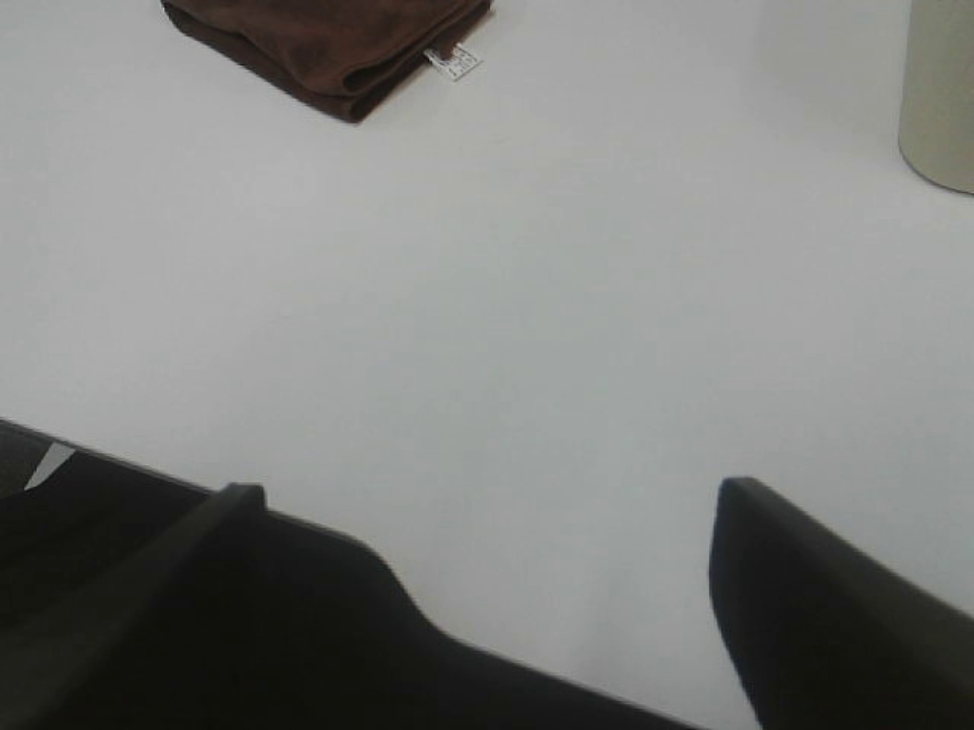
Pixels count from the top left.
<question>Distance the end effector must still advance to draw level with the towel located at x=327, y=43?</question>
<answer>41.9 centimeters</answer>
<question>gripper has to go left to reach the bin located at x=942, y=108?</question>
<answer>no</answer>
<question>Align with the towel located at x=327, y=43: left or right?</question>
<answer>left</answer>
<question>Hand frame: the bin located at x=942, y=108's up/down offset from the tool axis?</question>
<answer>up by 4.2 centimeters</answer>
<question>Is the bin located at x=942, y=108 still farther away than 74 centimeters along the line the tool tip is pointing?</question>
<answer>no</answer>
